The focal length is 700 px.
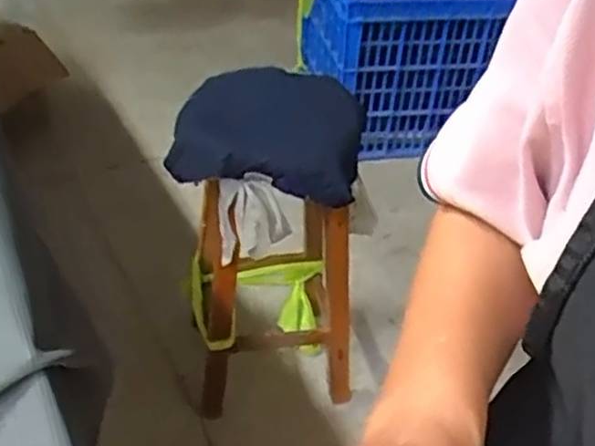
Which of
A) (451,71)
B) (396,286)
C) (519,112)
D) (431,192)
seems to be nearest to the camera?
(519,112)

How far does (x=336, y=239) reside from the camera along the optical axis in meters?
1.157

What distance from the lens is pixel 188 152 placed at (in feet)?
3.258

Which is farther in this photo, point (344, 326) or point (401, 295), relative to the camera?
point (401, 295)

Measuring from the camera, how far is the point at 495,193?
1.140 ft

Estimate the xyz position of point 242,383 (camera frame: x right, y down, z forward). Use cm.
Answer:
(-10.8, 31.5, 137.1)

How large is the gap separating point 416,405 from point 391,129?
5.674 feet

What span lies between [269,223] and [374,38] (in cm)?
84.9

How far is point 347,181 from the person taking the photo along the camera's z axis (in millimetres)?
1030

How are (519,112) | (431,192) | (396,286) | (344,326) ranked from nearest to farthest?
(519,112), (431,192), (344,326), (396,286)

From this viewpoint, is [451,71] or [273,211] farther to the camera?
[451,71]

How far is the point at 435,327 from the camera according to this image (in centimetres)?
32.0

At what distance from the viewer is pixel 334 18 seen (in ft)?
5.779

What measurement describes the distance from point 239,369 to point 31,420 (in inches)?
38.47

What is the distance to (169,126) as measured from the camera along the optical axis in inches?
107.49

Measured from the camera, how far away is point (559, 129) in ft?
0.924

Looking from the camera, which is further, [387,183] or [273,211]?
[387,183]

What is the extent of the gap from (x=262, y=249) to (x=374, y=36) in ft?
2.734

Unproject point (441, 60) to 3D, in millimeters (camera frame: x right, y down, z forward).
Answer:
(377, -426, 1854)

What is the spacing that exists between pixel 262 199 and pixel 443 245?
647mm

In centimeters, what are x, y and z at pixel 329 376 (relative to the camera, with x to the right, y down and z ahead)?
(6.4, 30.2, 138.0)

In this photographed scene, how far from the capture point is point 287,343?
1304mm

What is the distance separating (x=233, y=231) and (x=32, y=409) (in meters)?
0.685
